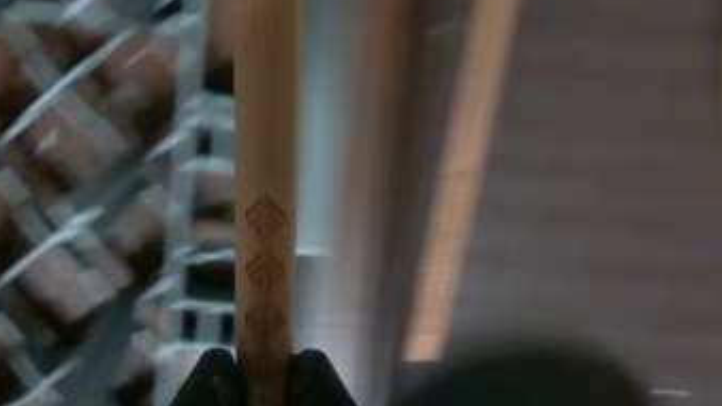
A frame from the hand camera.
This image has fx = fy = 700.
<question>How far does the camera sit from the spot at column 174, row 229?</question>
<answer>24.1 centimetres</answer>
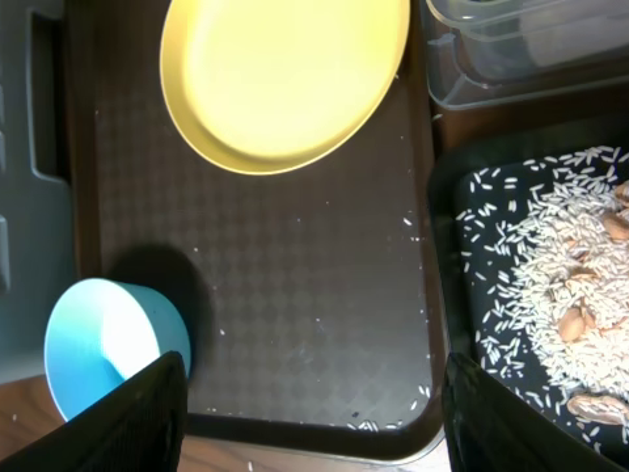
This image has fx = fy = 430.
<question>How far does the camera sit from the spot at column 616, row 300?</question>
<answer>21.6 centimetres</answer>
